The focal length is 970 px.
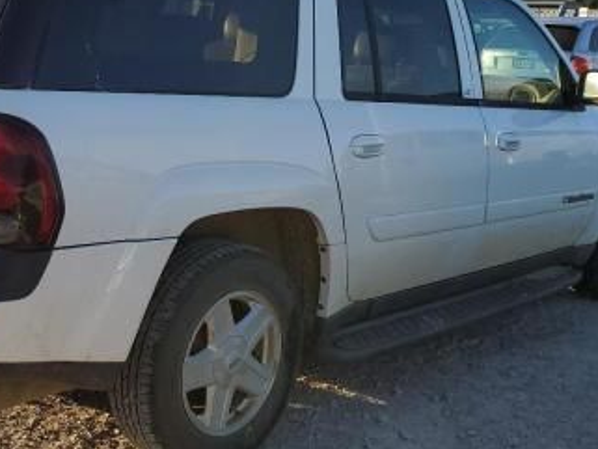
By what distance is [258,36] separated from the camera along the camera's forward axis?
11.2 ft

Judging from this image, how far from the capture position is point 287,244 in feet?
12.3

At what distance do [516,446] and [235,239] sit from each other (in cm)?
138

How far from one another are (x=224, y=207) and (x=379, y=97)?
1.01 metres

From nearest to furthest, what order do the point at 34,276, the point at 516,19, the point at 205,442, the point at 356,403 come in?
the point at 34,276 < the point at 205,442 < the point at 356,403 < the point at 516,19

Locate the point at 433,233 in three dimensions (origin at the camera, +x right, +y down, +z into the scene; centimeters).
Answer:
(56, 4, 417)

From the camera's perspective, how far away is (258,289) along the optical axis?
11.1 feet

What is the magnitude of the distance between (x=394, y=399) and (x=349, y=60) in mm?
1484

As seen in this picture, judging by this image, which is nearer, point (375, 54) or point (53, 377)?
point (53, 377)

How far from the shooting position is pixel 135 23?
2999mm

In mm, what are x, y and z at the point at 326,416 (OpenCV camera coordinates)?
(109, 783, 4026)

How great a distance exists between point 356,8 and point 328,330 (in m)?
1.28

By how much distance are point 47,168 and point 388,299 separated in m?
1.87

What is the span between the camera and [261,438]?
3.57 metres

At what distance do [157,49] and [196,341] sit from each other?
1011 millimetres

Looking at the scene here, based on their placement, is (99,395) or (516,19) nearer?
(99,395)

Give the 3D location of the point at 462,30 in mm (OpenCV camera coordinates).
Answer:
(739, -883, 4473)

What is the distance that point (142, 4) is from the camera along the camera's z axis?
303cm

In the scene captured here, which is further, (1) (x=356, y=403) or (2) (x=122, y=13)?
(1) (x=356, y=403)

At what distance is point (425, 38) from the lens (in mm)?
4256

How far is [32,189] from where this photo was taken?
2.63 metres

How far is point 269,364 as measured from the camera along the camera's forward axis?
3.56m

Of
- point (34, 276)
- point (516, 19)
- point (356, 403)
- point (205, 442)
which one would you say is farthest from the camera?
point (516, 19)
